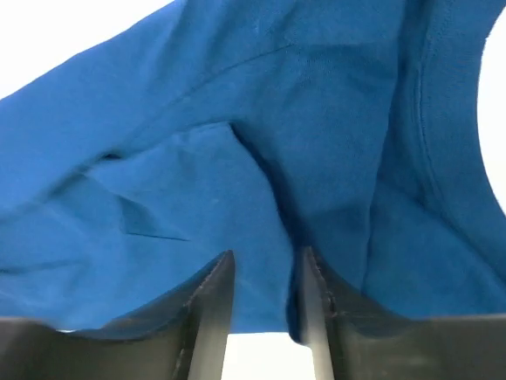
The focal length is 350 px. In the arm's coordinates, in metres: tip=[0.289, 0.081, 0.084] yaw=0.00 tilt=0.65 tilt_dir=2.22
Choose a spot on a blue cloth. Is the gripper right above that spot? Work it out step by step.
Blue cloth: pixel (258, 128)
Going straight down, the gripper lands at: (303, 223)
Error right in the picture ≈ -0.021 m
Error up in the picture ≈ 0.049 m
Picture right, in the arm's axes = (cos(yaw), sin(yaw)) = (cos(0.00), sin(0.00)) = (1.000, 0.000)
Picture up, in the arm's axes = (-sin(yaw), cos(yaw)) = (0.000, 1.000)
Move = error right * picture right + error up * picture up = -0.021 * (1.000, 0.000) + 0.049 * (0.000, 1.000) = (-0.021, 0.049) m
New position = tip + move = (0.289, 0.081) + (-0.021, 0.049) = (0.268, 0.130) m
Length of the move = sqrt((-0.021)^2 + 0.049^2) = 0.053 m
Lined up (within 0.02 m)? 0.053 >= 0.02, so no
